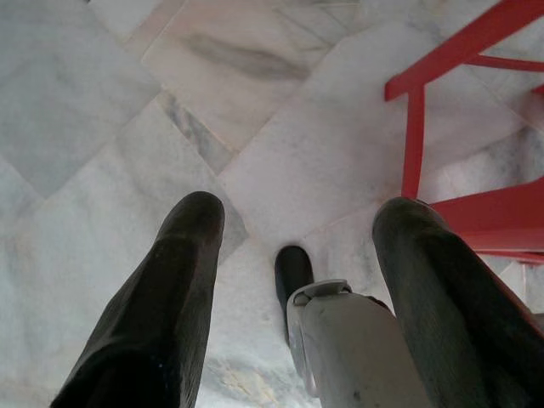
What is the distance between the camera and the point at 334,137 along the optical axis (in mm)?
689

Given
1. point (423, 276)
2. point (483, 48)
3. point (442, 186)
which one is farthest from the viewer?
point (442, 186)

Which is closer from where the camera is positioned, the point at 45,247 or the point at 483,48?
the point at 483,48

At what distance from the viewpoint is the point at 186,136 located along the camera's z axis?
694 mm

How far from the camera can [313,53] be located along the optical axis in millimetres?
700

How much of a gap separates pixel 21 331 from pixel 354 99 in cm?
80.4

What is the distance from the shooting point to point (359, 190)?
68.1cm

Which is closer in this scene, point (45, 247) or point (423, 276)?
point (423, 276)

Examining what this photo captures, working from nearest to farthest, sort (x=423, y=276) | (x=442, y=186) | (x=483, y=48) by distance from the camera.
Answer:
(x=423, y=276)
(x=483, y=48)
(x=442, y=186)

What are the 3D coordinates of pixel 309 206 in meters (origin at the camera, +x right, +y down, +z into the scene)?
(0.075, 0.009, 0.680)

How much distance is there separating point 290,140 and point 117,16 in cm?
43.8

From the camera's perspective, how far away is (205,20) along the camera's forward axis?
704 mm

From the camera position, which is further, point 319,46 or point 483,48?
point 319,46

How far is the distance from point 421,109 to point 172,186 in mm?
477

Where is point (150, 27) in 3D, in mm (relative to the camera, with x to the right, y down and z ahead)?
(-249, -359, 705)

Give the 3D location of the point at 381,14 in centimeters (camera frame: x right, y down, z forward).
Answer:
(22.6, -38.7, 70.5)

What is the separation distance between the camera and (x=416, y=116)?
1.849 ft

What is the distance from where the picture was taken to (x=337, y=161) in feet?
2.250

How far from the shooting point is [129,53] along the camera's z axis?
703 millimetres

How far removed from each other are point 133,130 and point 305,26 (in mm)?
409

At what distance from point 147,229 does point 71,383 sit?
67.2cm

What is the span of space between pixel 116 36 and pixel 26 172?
0.333m

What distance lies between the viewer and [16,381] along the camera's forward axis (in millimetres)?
672
